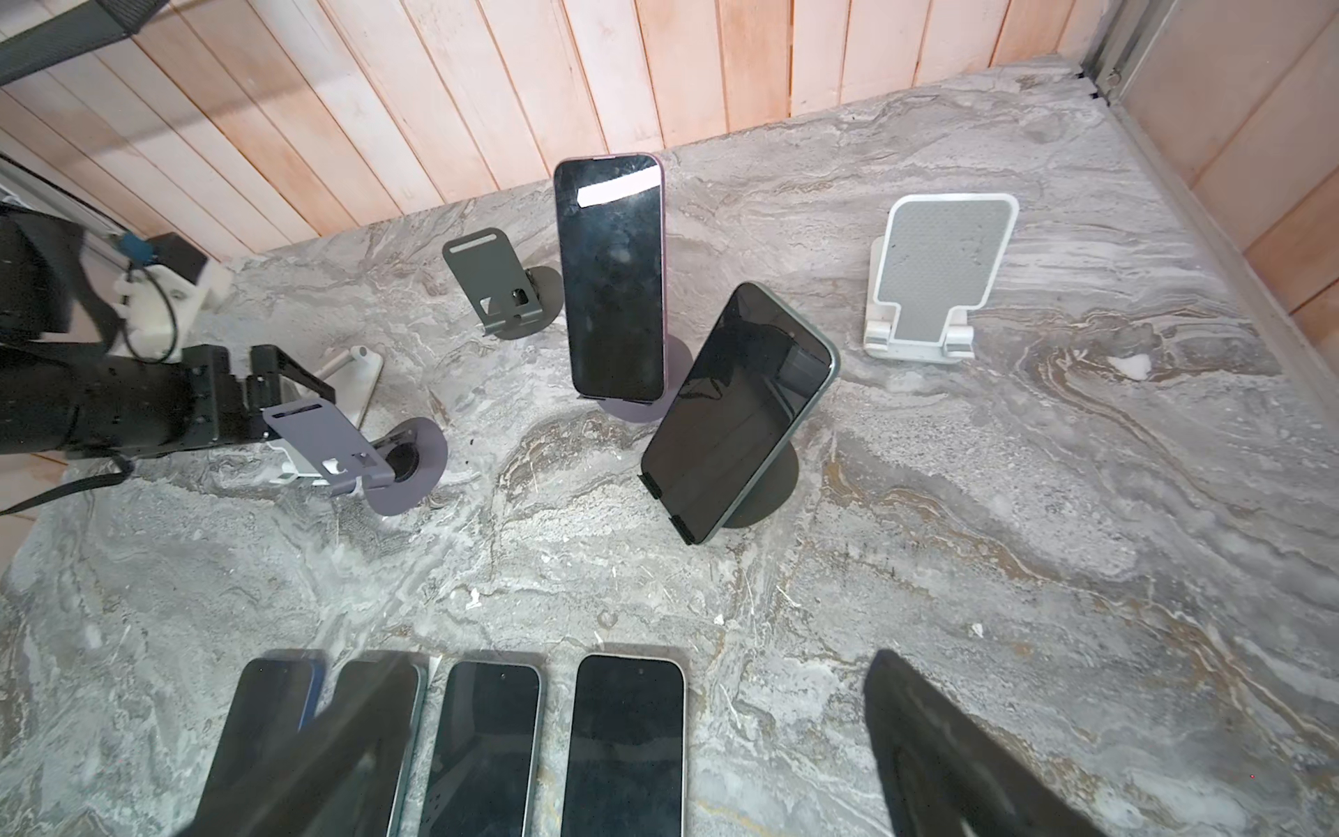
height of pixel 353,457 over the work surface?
6.2 centimeters

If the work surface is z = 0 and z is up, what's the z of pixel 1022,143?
0.0 centimeters

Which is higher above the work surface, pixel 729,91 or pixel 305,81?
pixel 305,81

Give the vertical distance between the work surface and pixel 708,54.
6.6 centimeters

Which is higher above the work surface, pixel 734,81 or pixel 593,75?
pixel 593,75

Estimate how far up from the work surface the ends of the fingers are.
22.0 centimeters

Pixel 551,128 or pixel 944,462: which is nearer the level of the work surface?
pixel 944,462

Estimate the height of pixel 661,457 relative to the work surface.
3.9 centimeters

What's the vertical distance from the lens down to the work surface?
32.3 centimeters

